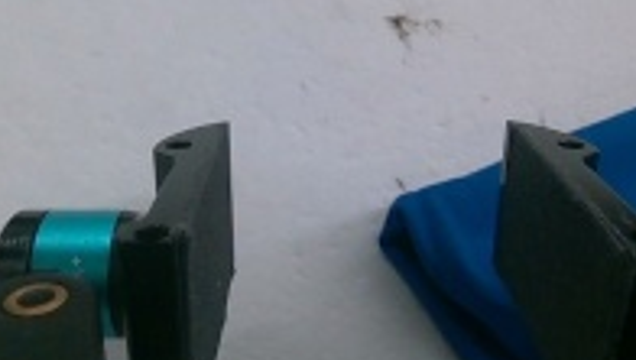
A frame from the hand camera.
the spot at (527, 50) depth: 165 mm.
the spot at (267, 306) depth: 118 mm.
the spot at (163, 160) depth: 92 mm.
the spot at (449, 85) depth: 155 mm.
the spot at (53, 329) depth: 65 mm.
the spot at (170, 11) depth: 151 mm.
